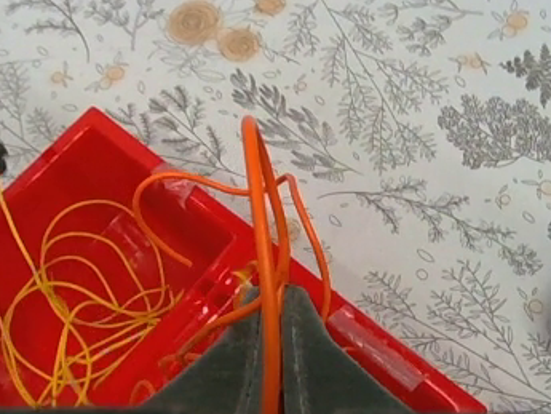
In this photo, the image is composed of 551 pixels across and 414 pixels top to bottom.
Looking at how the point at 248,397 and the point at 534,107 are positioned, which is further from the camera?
the point at 534,107

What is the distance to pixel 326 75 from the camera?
413 mm

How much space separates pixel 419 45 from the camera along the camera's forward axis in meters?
0.413

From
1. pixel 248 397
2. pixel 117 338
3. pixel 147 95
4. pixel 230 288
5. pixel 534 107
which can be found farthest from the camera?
pixel 147 95

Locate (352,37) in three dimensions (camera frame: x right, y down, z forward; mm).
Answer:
(51, -113, 423)

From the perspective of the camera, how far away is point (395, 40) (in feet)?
1.368

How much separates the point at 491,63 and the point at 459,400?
9.38 inches

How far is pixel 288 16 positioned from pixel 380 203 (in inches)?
6.13

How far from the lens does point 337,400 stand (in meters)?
0.081

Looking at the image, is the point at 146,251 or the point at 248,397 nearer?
the point at 248,397

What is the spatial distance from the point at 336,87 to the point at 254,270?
17.4 cm

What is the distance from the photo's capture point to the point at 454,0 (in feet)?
1.392

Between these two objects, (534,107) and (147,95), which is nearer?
(534,107)

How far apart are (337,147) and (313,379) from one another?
308mm

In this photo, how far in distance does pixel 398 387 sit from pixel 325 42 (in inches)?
9.92

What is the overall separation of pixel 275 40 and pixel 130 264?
7.14 inches

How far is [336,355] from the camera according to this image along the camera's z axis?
0.099 meters

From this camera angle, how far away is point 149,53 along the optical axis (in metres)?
0.440

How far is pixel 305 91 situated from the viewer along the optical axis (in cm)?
40.9

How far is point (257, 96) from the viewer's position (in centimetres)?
41.3

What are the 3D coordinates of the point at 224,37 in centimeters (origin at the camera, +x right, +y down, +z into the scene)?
(-3.5, -11.7, 43.7)

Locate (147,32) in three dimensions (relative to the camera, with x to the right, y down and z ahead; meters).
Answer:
(-0.091, -0.123, 0.449)

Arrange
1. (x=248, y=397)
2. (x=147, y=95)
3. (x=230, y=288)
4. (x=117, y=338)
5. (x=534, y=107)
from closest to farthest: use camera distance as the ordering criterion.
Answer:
1. (x=248, y=397)
2. (x=230, y=288)
3. (x=117, y=338)
4. (x=534, y=107)
5. (x=147, y=95)
